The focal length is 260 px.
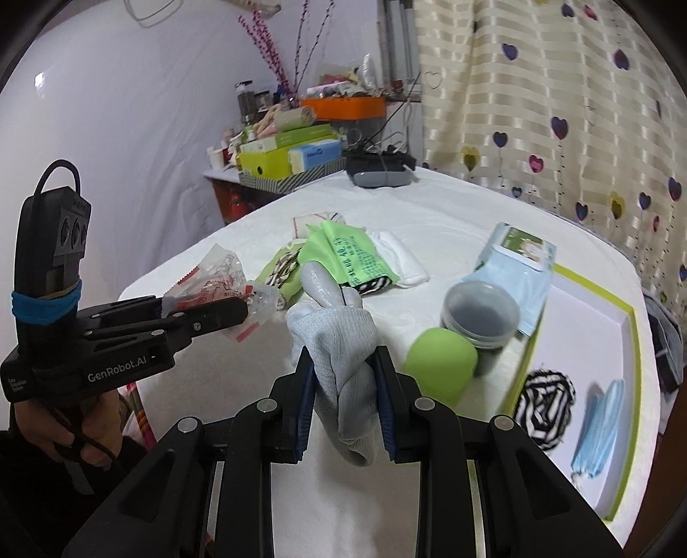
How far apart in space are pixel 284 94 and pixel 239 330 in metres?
1.209

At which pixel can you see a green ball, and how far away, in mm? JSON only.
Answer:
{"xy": [442, 365], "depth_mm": 162}

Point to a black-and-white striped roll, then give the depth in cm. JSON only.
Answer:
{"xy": [545, 408], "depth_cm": 14.1}

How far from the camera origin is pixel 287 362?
0.244 metres

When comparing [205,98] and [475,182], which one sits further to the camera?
[205,98]

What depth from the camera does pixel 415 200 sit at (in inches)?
19.29

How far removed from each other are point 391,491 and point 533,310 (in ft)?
0.663

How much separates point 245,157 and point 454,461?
794 millimetres

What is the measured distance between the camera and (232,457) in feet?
0.175

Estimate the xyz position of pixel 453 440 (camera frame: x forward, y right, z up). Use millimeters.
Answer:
(58, 30, -41)

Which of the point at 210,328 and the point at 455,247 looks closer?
the point at 210,328

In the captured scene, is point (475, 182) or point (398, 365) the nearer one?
point (398, 365)

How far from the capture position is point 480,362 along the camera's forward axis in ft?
0.625

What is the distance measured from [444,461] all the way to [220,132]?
1.320 m

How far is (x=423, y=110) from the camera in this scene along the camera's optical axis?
1.901 feet

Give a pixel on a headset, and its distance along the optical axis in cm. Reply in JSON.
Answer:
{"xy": [380, 172], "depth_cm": 52.3}

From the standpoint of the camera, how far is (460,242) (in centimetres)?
36.9

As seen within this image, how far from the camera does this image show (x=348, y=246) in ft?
0.952

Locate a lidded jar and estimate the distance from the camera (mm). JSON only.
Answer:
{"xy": [481, 313], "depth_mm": 193}

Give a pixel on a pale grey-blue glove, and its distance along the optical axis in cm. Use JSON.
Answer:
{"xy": [339, 339], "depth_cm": 10.4}

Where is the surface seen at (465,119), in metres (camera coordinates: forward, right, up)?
(0.564, 0.343, 0.467)

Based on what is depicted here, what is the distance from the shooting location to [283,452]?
6.3 cm
